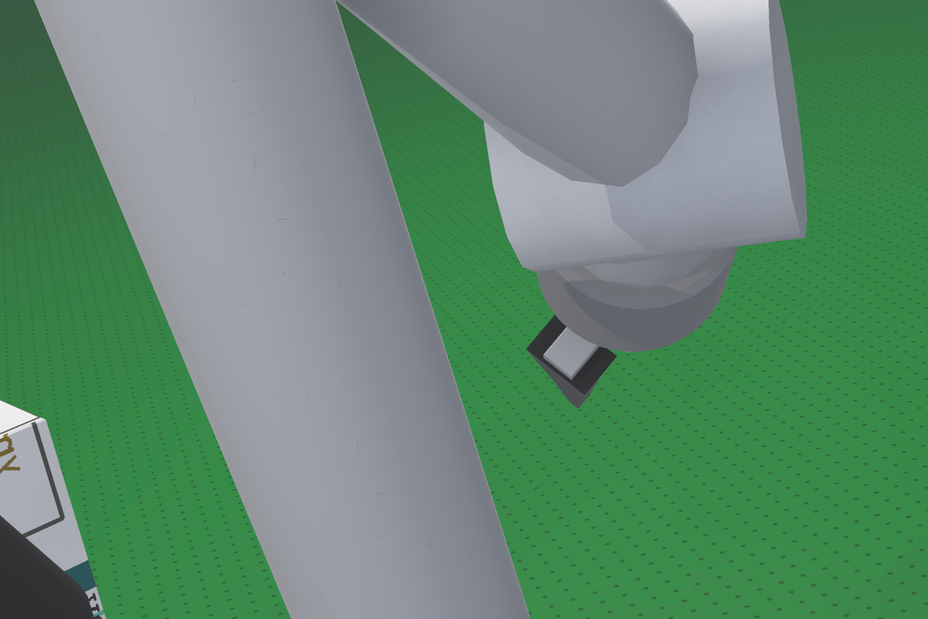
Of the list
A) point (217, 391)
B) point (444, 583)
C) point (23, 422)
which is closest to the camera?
point (217, 391)

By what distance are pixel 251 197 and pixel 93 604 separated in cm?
38.3

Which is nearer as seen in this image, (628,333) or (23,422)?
(628,333)

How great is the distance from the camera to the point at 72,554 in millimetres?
699

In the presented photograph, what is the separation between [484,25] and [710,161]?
0.10 m

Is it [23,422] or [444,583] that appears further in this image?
[23,422]

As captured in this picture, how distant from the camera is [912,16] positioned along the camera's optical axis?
203.5 cm

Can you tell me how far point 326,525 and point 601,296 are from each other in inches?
8.21

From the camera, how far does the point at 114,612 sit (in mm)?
984

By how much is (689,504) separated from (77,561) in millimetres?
383

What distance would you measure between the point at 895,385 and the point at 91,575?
544mm

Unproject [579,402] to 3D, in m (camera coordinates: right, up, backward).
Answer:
(0.049, -0.040, -0.751)

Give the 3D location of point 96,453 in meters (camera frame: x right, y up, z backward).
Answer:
(-0.256, -0.100, -1.228)

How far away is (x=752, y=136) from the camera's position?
1.625ft

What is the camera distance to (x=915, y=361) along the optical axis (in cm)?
108.8

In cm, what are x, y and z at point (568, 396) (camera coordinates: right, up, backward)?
(4.5, -3.7, -76.3)

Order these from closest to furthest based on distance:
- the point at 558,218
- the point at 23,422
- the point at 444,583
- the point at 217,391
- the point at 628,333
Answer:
1. the point at 217,391
2. the point at 444,583
3. the point at 558,218
4. the point at 628,333
5. the point at 23,422

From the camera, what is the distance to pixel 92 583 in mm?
706

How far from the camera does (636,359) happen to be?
1.19m

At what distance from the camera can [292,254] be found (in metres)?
0.38

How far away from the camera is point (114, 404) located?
1317mm

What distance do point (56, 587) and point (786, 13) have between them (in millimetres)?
1882

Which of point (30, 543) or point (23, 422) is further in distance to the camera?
point (23, 422)
